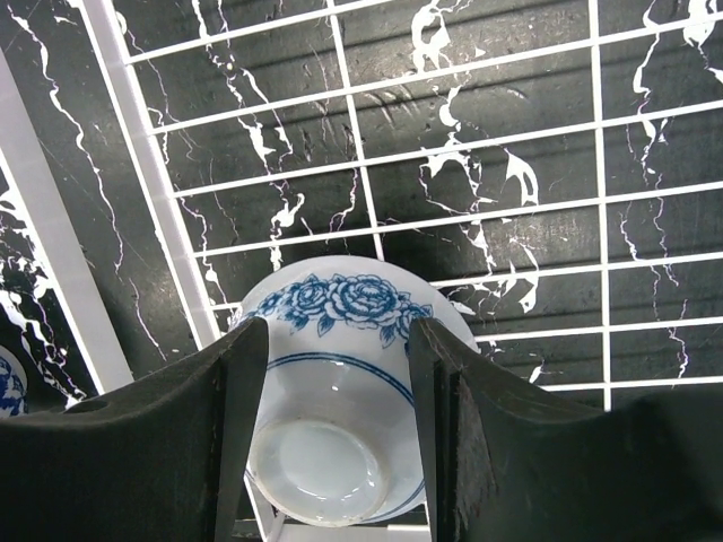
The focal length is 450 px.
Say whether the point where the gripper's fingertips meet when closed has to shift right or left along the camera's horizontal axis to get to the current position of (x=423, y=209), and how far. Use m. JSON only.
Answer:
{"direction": "right", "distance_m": 0.037}

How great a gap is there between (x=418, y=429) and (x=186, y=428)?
0.268ft

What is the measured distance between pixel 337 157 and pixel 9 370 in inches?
9.76

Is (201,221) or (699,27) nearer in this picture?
(699,27)

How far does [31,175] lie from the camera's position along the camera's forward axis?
12.7 centimetres

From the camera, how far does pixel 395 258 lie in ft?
0.739

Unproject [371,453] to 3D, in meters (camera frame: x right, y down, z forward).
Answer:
(0.003, 0.059, 0.148)

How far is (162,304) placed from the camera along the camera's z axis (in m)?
0.257

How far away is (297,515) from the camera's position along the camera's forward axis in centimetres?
16.7

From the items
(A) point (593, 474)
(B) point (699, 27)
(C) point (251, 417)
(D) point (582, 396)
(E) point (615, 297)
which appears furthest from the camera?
(D) point (582, 396)

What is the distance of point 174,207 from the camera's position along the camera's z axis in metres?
0.184

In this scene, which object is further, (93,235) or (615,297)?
(93,235)

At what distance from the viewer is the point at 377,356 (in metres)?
0.154

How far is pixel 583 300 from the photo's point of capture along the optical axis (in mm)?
217

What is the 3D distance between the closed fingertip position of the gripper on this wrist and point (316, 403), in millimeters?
28

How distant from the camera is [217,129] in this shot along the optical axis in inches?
8.58

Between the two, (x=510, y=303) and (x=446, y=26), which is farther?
(x=510, y=303)

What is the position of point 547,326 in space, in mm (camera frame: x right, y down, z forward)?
(94, 26, 225)

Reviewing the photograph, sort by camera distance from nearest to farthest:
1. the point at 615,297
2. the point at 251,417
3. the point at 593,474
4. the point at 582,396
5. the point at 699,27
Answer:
the point at 593,474 < the point at 251,417 < the point at 699,27 < the point at 615,297 < the point at 582,396

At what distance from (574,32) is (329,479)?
0.201 m

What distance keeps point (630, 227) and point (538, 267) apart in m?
0.044

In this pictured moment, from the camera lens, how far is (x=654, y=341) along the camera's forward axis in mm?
218

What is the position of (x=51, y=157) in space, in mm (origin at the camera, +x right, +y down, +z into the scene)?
(-168, -63, 237)

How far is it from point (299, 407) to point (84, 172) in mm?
184

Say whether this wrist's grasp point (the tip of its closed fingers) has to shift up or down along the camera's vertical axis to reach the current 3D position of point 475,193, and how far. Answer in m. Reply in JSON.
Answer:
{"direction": "up", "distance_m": 0.055}

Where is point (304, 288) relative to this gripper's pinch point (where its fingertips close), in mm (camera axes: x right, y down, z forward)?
(-15, -12, 25)

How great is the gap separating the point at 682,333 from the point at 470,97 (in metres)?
0.154
